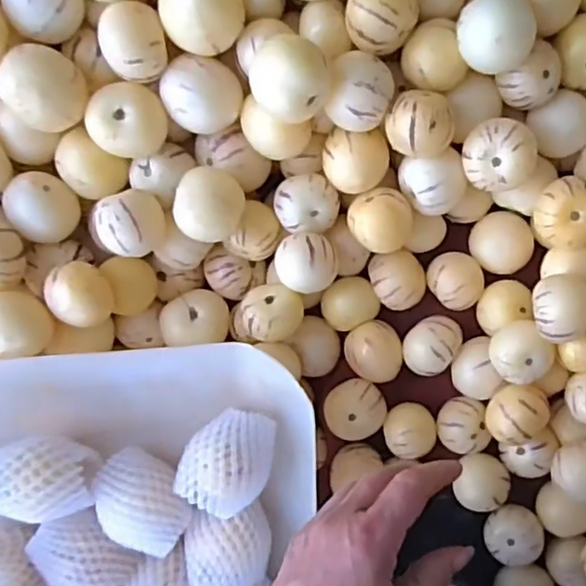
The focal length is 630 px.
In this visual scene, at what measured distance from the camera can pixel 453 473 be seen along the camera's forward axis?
32.8 centimetres

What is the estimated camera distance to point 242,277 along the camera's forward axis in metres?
0.531

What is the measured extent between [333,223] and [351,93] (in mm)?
103

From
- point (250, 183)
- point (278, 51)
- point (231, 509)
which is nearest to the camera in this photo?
point (278, 51)

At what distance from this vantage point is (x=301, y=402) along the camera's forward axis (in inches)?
18.07

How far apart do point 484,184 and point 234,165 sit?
0.187 m

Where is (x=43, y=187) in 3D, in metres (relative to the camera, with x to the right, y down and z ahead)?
(-0.176, -0.073, 0.493)

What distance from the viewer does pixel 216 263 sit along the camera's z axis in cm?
53.8

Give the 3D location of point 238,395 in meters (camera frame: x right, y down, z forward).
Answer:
(-0.040, 0.081, 0.496)

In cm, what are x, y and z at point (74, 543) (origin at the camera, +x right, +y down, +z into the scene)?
(-16.2, 18.9, 48.9)

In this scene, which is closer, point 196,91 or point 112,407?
point 196,91

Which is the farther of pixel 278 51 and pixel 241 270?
pixel 241 270

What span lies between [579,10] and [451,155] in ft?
0.436

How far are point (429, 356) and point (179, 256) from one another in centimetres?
21.2

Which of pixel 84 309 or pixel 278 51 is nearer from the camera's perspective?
pixel 278 51

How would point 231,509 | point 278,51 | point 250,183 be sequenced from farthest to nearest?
point 250,183 → point 231,509 → point 278,51

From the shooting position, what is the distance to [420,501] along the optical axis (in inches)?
12.12

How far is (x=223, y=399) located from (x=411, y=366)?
153 millimetres

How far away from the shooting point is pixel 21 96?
0.450m

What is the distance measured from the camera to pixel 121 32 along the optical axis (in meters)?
0.445

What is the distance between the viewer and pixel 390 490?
31.1 centimetres

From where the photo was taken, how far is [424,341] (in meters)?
0.501

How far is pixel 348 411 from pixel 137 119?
264 mm
